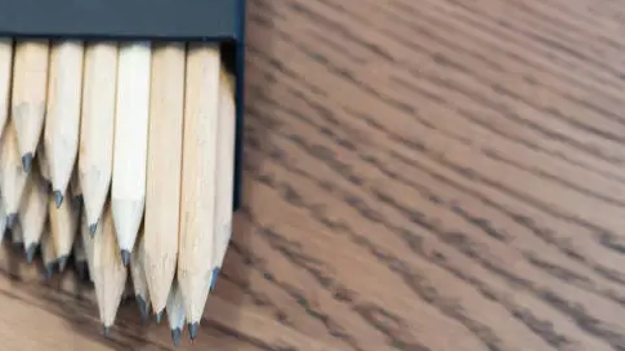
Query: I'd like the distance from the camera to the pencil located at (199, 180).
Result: 25.4 centimeters
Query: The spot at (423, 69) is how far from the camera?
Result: 29.9 centimeters
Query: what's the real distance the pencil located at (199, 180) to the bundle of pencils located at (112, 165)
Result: 1.8 centimeters
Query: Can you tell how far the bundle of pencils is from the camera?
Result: 25.4 centimeters
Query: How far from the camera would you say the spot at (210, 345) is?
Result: 27.5 centimeters
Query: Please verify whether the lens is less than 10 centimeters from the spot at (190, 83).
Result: No
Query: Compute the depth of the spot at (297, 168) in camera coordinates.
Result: 28.8 centimeters
